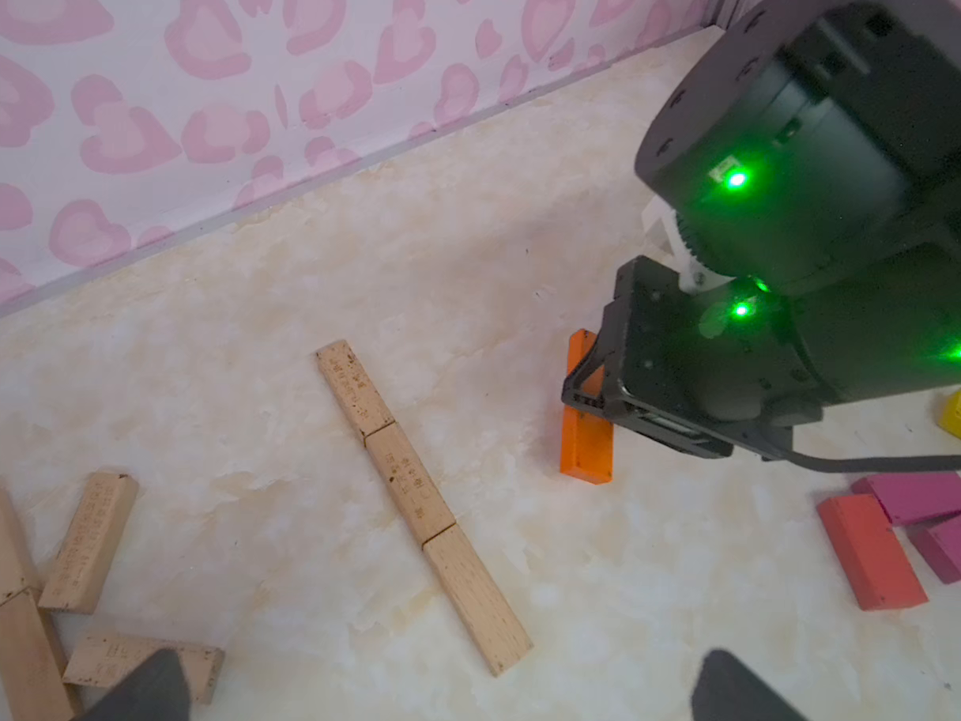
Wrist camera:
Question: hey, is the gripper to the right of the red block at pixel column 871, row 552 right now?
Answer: no

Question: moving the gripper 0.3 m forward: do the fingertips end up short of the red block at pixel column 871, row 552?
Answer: no

